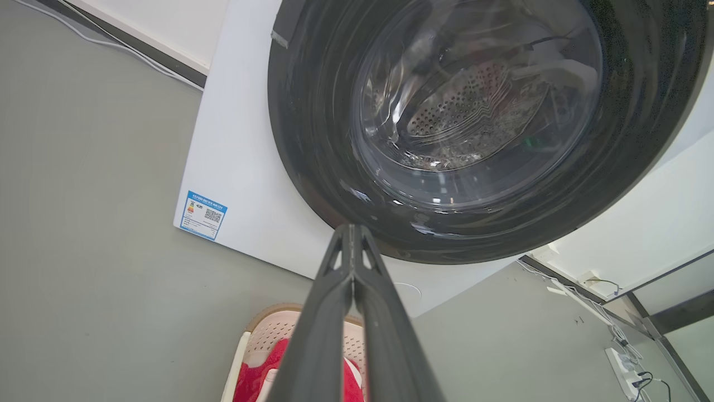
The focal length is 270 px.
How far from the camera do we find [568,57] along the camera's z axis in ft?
0.96

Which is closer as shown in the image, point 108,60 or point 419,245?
point 419,245

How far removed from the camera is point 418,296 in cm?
61.4

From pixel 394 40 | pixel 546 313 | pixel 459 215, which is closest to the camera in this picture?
pixel 394 40

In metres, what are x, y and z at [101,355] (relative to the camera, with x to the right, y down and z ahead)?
(-0.353, 0.224, 0.358)

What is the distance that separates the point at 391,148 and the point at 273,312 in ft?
0.95

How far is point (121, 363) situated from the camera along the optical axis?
0.36 metres

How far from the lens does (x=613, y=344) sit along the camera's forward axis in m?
1.14

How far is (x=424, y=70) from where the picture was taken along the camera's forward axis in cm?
33.6

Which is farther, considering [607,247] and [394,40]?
[607,247]

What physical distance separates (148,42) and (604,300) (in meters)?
2.16

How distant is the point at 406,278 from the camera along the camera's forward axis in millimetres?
564

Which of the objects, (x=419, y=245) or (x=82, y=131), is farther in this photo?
(x=82, y=131)

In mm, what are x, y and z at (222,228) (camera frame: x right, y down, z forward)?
(-242, 61, 494)

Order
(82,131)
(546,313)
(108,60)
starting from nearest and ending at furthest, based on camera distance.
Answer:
(82,131)
(108,60)
(546,313)

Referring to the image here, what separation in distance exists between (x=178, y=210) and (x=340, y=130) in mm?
330

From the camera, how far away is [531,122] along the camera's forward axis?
367mm

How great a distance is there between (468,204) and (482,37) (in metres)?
0.24

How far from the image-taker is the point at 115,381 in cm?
34.9

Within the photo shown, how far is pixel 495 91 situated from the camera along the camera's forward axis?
0.35 m

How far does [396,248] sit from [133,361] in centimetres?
41.9

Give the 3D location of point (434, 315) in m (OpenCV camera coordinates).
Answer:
(0.217, 0.329, 0.737)

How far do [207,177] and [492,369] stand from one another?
826mm
